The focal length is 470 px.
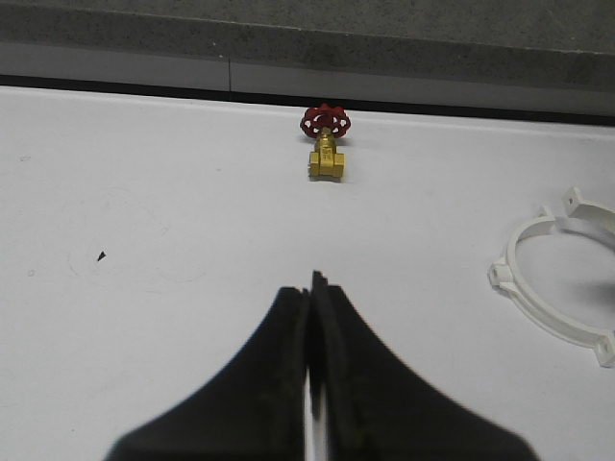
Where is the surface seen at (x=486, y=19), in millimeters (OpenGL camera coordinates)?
(196, 209, -523)

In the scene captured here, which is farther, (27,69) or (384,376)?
(27,69)

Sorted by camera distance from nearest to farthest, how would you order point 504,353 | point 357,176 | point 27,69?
point 504,353, point 357,176, point 27,69

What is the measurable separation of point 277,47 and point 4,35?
282mm

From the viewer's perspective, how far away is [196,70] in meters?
0.525

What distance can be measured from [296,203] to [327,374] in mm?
365

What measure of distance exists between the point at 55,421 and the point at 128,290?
0.329ft

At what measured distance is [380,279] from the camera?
395 mm

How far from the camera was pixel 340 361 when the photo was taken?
0.083 m

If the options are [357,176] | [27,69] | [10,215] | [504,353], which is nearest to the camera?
[504,353]

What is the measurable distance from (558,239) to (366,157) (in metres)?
0.200

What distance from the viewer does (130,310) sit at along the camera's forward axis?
1.169ft

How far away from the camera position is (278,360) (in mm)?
84

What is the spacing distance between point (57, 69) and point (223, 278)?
32.9cm

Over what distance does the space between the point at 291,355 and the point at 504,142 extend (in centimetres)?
51.4

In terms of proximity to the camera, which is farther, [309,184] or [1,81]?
[1,81]

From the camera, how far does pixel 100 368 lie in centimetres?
32.5

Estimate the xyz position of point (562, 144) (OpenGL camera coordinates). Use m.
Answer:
(0.290, 0.074, -0.542)

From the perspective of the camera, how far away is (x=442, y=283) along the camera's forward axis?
0.398m

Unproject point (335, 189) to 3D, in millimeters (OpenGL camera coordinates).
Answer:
(27, 19, -464)

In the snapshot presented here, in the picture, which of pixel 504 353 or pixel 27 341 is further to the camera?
pixel 504 353

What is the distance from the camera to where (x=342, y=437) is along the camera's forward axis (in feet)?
0.210

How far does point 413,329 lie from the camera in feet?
1.200
